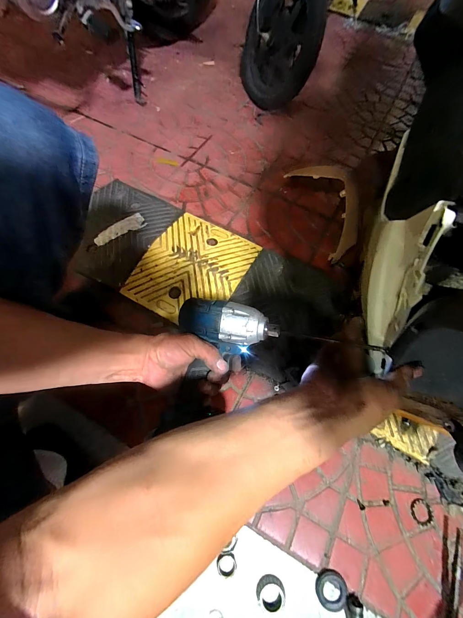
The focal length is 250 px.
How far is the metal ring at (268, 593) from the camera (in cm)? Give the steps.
Opposite edges: (270, 574), (270, 613)
Real size ≈ 6.3 cm
Apparent size = 613 - 574 = 39 px
Distance from the camera = focal length * real size / apparent size = 250 * 6.3 / 39 = 40.4 cm
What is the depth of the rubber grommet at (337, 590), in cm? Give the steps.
Opposite edges: (331, 569), (331, 612)
Real size ≈ 6.9 cm
Apparent size = 612 - 569 = 43 px
Distance from the camera = focal length * real size / apparent size = 250 * 6.9 / 43 = 40.1 cm
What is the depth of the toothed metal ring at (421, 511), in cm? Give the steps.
Opposite edges: (421, 498), (421, 527)
Real size ≈ 5.4 cm
Apparent size = 527 - 498 = 29 px
Distance from the camera = focal length * real size / apparent size = 250 * 5.4 / 29 = 46.6 cm
